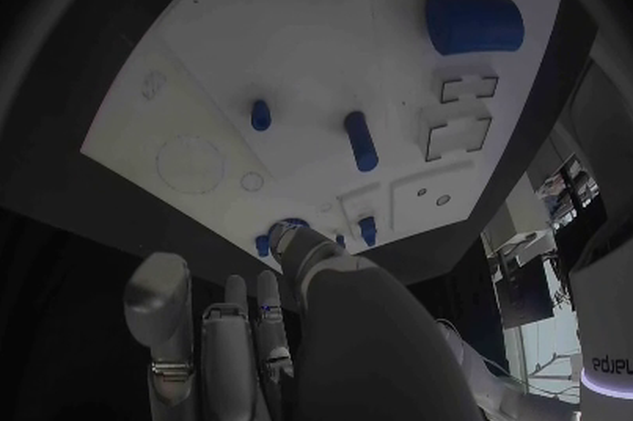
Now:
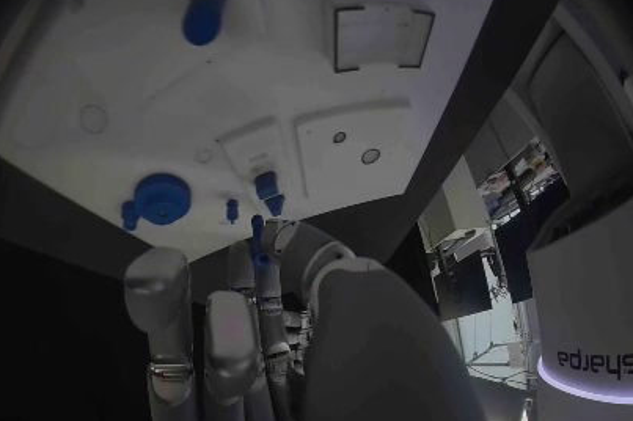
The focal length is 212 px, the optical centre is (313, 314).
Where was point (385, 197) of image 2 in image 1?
[452, 223]
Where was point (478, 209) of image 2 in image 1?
[538, 212]
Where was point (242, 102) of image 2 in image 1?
[360, 175]
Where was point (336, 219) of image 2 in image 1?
[412, 242]
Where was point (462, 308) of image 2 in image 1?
[524, 315]
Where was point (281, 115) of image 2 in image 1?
[384, 181]
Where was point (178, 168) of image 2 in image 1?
[305, 214]
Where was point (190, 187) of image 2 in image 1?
[310, 226]
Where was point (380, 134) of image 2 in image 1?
[451, 186]
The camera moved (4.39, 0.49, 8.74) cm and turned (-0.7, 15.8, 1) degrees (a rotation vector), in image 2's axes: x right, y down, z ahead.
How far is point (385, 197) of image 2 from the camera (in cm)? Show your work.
In image 1: (452, 223)
Lens distortion: too large to triangulate
Estimated depth ≈ 30.8 cm
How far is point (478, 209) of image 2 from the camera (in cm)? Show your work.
In image 1: (538, 212)
Lens distortion: too large to triangulate
Estimated depth ≈ 123.9 cm
